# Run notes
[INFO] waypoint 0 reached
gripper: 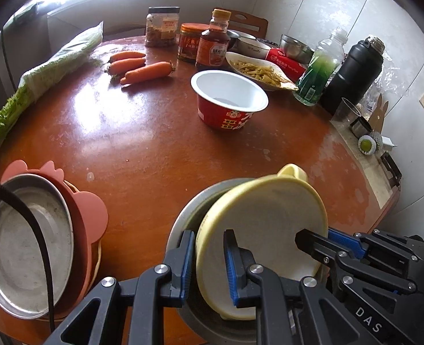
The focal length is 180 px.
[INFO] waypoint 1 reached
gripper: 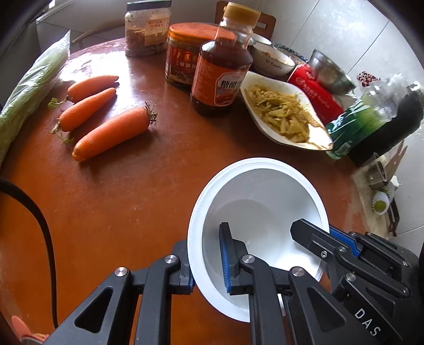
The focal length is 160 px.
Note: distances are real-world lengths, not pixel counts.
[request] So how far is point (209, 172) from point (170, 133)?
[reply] 2.7 in
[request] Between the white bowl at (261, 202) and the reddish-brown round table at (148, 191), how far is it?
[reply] 4.3 in
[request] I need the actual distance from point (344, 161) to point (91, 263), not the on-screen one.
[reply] 17.9 in
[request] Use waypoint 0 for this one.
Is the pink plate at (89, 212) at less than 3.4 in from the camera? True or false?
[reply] false
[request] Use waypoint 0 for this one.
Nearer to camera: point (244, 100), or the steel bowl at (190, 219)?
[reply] the steel bowl at (190, 219)
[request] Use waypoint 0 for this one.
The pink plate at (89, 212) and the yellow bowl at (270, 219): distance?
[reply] 5.8 in
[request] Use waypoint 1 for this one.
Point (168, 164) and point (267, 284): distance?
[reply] 5.8 in
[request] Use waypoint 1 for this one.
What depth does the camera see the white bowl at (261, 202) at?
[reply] 5.2 in
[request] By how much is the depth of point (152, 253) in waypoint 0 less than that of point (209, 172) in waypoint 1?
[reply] 1.4 in
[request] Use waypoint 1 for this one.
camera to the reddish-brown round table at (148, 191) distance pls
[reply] 6.1 in
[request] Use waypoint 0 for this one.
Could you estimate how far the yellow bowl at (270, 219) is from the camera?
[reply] 5.0 in
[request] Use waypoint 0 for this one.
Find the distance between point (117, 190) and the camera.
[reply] 6.7 in
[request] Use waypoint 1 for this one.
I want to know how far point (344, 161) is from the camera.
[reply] 10.4 in
